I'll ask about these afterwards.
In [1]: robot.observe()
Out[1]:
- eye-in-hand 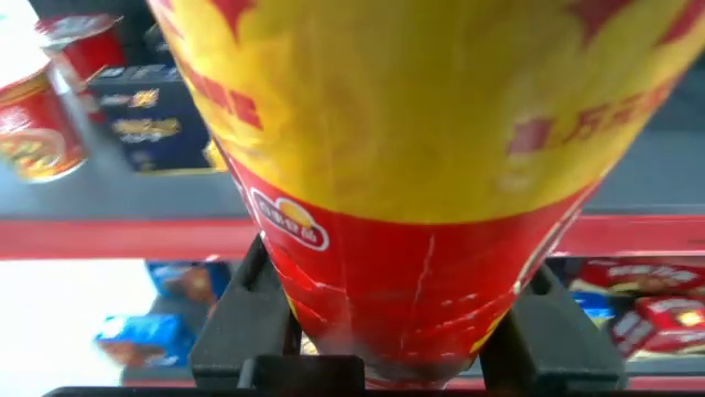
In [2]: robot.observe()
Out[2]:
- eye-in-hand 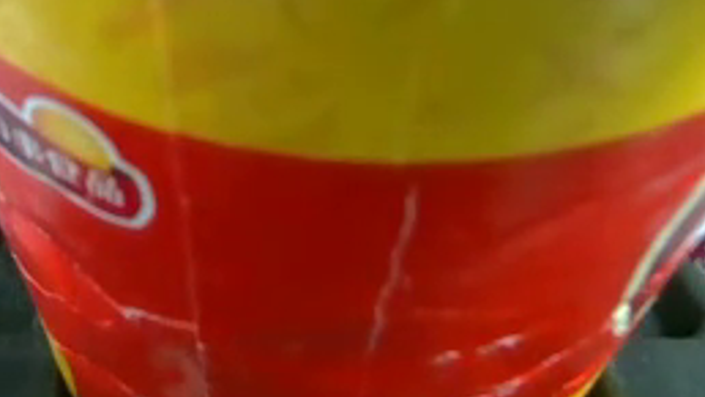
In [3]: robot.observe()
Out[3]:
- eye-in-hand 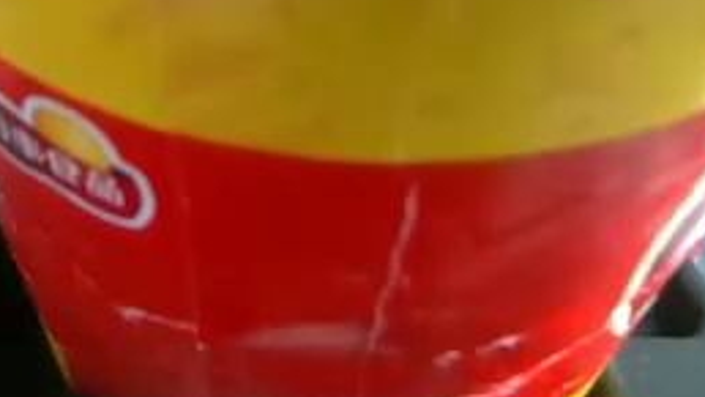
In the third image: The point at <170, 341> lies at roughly 6.4 centimeters from the camera.
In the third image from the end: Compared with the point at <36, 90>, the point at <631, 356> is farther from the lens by 31.7 centimeters.
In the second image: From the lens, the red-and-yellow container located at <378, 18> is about 3.9 centimeters away.
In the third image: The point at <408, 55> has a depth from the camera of 4.2 centimeters.
